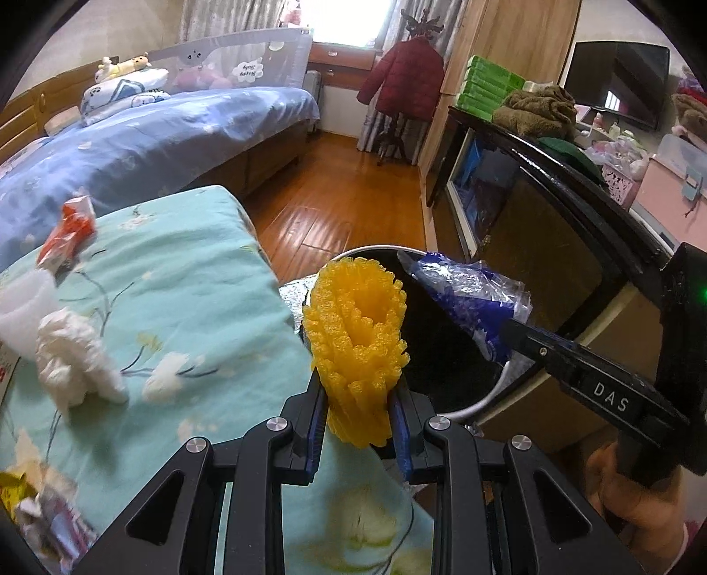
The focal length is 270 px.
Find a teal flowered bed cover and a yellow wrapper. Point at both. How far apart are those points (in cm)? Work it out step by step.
Teal flowered bed cover: pixel (175, 280), depth ≈ 18.6 cm
Yellow wrapper: pixel (354, 316), depth ≈ 10.1 cm
Gap in the image plane ≈ 14.9 cm
Depth gap = 18.6 - 10.1 = 8.5 cm
Distance = sqrt(gap in the image plane^2 + depth gap^2) = sqrt(14.9^2 + 8.5^2) = 17.2 cm
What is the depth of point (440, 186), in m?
1.096
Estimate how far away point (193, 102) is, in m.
0.582
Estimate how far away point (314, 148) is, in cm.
188.2
